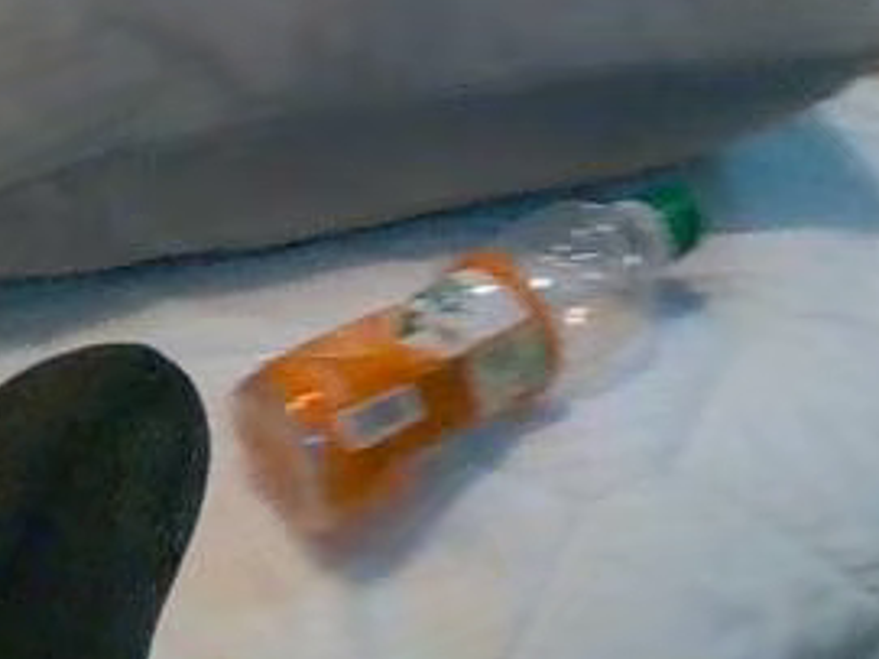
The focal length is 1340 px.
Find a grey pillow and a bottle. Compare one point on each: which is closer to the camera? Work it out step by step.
Grey pillow: pixel (351, 8), depth ≈ 44.1 cm
Bottle: pixel (338, 417), depth ≈ 36.4 cm
Compare the depths: 36.4 < 44.1
Answer: bottle
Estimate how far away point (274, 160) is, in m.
0.45
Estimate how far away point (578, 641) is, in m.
0.38
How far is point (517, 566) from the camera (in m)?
0.40
